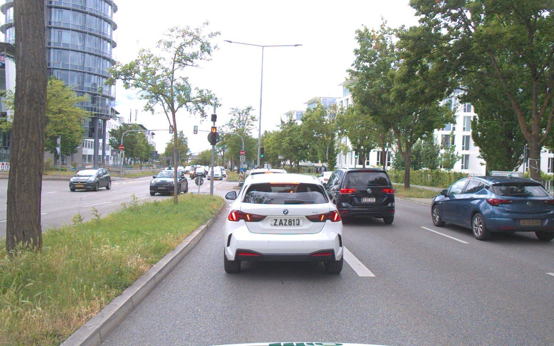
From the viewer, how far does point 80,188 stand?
99.7 ft

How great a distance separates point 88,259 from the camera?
6.06 m

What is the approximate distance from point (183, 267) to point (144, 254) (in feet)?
2.14

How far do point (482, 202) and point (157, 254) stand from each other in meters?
7.59

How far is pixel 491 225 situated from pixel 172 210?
28.8 ft

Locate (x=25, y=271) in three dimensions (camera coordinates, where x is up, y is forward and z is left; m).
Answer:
(-1.05, 5.06, 2.78)

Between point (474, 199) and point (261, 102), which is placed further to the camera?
point (261, 102)

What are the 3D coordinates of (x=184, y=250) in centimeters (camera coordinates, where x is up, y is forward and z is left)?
(-134, 815, 170)

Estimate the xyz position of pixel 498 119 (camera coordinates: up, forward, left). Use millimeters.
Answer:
(3420, 33222, -15481)

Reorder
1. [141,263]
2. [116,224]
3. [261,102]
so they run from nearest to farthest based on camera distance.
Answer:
[141,263] < [116,224] < [261,102]

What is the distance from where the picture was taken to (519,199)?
9.94 m

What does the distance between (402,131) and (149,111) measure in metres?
22.1

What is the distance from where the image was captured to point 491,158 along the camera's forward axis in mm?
33166

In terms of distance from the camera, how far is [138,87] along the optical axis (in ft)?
46.5

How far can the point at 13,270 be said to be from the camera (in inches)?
203

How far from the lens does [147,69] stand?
16.0 meters

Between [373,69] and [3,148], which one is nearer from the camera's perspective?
[373,69]

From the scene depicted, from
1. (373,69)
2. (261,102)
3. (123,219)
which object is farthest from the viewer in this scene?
(261,102)

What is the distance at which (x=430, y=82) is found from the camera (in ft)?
64.3

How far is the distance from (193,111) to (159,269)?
10698 mm

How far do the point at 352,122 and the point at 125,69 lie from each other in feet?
86.7

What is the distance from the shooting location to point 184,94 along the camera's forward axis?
14.4 meters

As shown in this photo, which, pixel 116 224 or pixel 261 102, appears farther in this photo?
pixel 261 102
